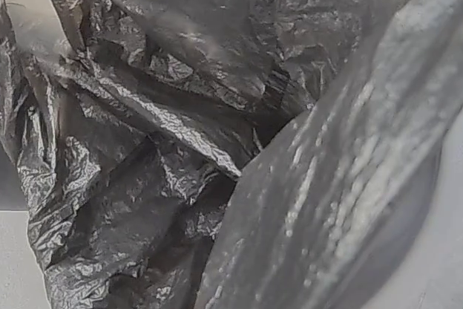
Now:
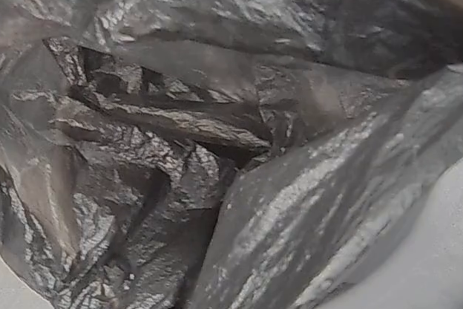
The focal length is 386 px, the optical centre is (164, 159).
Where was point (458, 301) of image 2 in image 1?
out of view
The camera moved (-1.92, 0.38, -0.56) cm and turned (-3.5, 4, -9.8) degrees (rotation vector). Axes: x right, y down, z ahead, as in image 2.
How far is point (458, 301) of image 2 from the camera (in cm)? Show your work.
Same point in image 1: out of view, so can't triangulate
Depth by eye: about 28.1 cm
